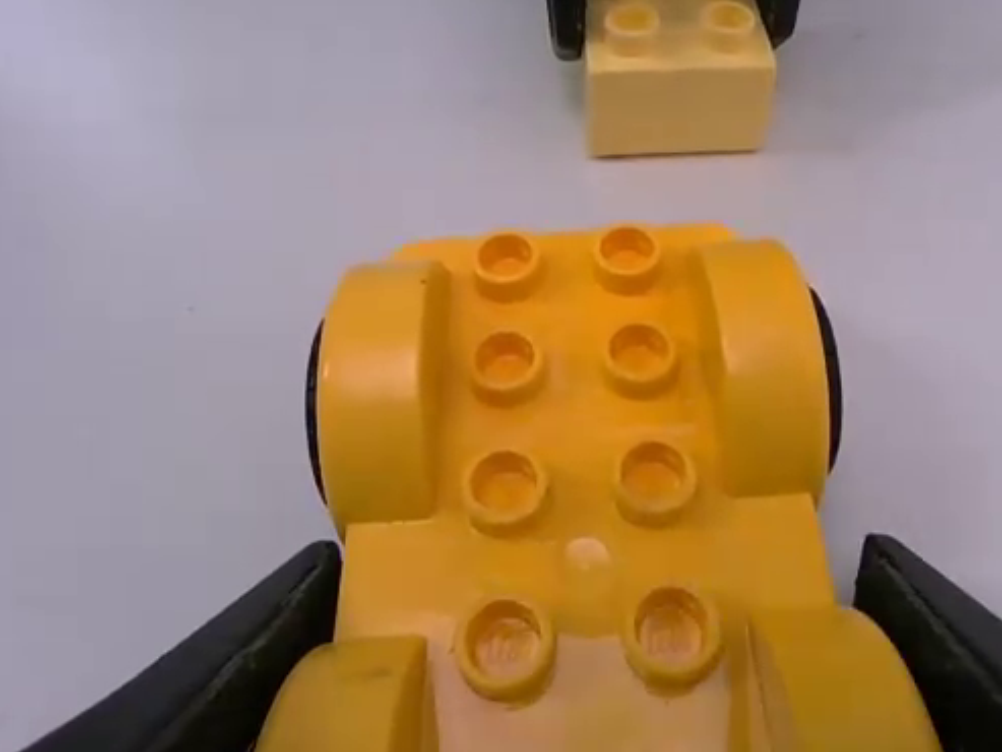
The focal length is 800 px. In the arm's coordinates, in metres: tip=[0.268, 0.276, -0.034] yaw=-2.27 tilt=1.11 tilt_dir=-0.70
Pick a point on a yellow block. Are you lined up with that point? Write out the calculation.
Yellow block: pixel (679, 104)
Where the gripper would land if lowered straight down: (605, 586)
Error right in the image ~ 0.013 m
Error up in the image ~ 0.081 m
Image right, in the arm's axes = (cos(yaw), sin(yaw)) = (cos(-2.27), sin(-2.27)) = (-0.644, -0.765)
Image up, in the arm's axes = (-sin(yaw), cos(yaw)) = (0.765, -0.644)
Move = error right * image right + error up * image up = 0.013 * (-0.644, -0.765) + 0.081 * (0.765, -0.644) = (0.054, -0.062) m
Goal = tip + move = (0.268, 0.276) + (0.054, -0.062) = (0.322, 0.214) m
Length of the move = sqrt(0.054**2 + (-0.062)**2) = 0.082 m
Lined up (within 0.02 m)? 0.082 >= 0.02, so no
